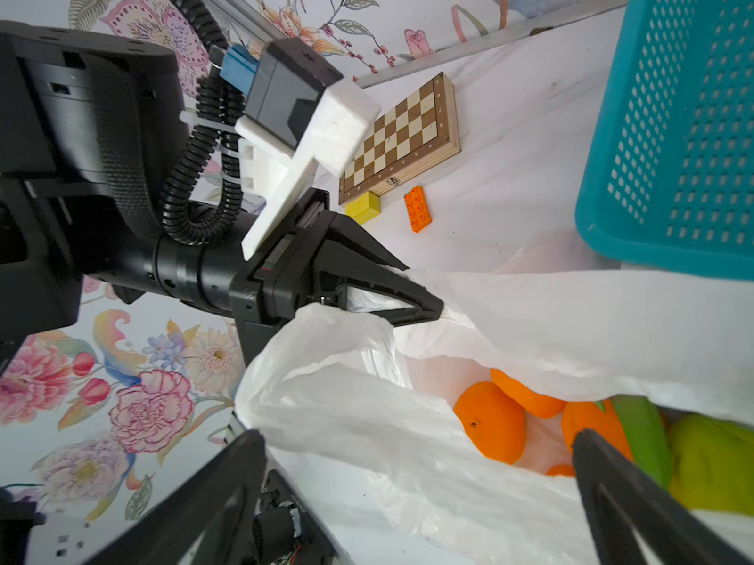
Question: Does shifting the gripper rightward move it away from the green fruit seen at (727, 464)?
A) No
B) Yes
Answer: A)

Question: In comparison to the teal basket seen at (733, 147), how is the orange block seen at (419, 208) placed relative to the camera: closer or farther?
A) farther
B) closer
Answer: A)

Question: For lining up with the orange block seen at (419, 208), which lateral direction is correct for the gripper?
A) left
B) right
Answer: B)

